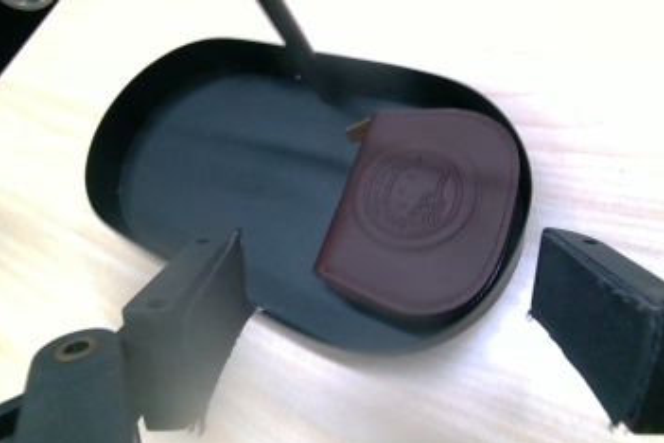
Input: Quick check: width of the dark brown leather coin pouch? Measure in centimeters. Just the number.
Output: 8.2
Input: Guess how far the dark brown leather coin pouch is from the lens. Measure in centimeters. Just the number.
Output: 19.3
